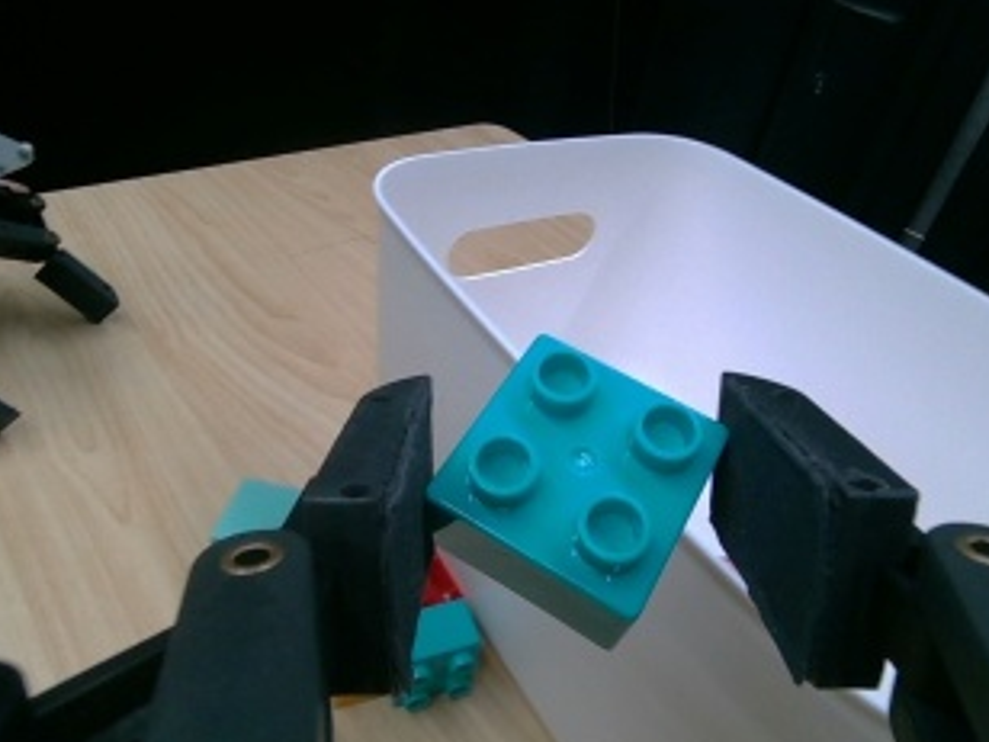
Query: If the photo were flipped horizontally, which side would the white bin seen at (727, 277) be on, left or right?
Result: left
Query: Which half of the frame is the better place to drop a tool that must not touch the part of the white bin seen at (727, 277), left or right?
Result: left
